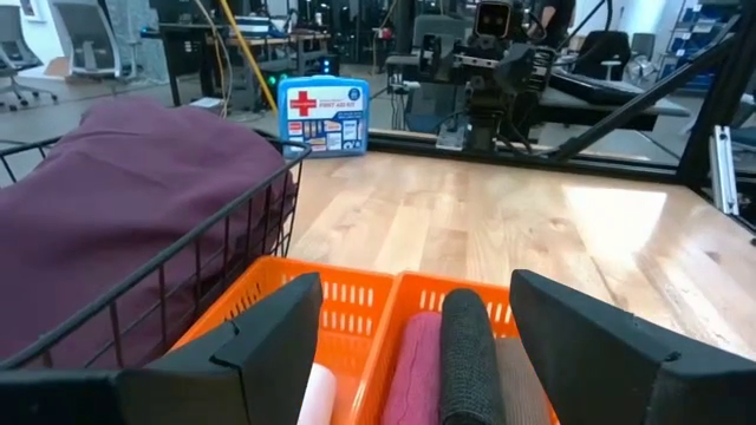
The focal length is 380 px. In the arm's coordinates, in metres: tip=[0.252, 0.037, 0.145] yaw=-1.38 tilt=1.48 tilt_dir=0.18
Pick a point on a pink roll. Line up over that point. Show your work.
Pink roll: pixel (406, 361)
Going straight down, the gripper lands: below the image
Offset right in the image ≈ 0.011 m
Offset up in the image ≈ 0.085 m
Image right, in the arm's axes = (cos(yaw), sin(yaw)) = (cos(-1.38), sin(-1.38)) = (0.190, -0.982)
Image up, in the arm's axes = (-sin(yaw), cos(yaw)) = (0.982, 0.190)
Move = offset right × image right + offset up × image up = 0.011 × (0.190, -0.982) + 0.085 × (0.982, 0.190) = (0.086, 0.005) m
New position = tip + move = (0.252, 0.037) + (0.086, 0.005) = (0.338, 0.042) m
Distance to move = √(0.086² + 0.005²) = 0.086 m
Lined up to begin with (within 0.02 m)? 0.086 ≥ 0.02, so no
